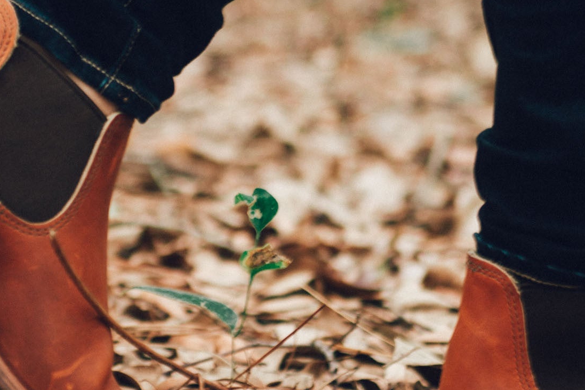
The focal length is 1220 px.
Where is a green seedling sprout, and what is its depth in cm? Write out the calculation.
Position in the image: (246, 261)
Edge pixels: (207, 311), (279, 204)
Span in the image = √((279 − 207)² + (311 − 204)²) = 129 px
Physical span ≈ 7.6 cm
Distance = focal length × physical span ÷ span in the image = 1220 × 7.6 ÷ 129 = 71.9 cm
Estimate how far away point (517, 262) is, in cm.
68.0
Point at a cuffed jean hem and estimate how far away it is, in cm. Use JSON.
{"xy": [562, 274], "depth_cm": 67.5}
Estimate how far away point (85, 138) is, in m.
0.659
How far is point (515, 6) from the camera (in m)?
0.645
